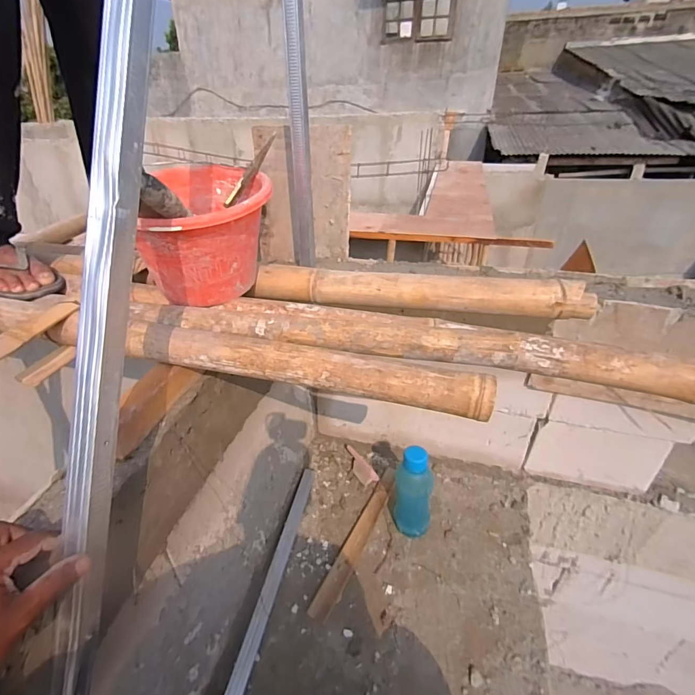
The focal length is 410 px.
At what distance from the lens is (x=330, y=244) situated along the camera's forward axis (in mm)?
1047

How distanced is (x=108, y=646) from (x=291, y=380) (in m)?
0.388

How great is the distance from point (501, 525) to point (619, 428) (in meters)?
0.364

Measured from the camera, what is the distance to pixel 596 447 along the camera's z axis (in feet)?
3.545

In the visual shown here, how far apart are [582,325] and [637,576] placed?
2.742 feet

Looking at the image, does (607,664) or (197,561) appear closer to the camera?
(197,561)

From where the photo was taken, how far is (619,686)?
1540 mm

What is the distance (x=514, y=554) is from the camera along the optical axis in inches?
40.01

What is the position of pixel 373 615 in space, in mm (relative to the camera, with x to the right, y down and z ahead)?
(51, 569, 888)

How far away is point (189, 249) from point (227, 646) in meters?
0.769

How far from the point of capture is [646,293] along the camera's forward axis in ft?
3.003

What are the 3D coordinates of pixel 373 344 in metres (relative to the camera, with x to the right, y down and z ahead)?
(0.032, -0.004, 0.548)

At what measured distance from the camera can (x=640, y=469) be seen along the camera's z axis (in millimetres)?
1084

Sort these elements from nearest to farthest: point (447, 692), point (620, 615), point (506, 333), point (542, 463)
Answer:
point (506, 333) < point (447, 692) < point (542, 463) < point (620, 615)

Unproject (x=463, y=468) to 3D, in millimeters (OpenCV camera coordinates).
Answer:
(324, 347, 1220)

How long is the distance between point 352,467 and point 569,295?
76.8 centimetres

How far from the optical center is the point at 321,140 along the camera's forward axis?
0.937m

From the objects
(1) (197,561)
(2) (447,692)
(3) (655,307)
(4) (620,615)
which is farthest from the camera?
(4) (620,615)

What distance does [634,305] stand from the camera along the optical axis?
888mm

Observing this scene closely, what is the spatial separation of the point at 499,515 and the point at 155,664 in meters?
0.848

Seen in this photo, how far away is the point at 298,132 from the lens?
0.817m

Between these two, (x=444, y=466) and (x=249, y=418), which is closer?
(x=249, y=418)
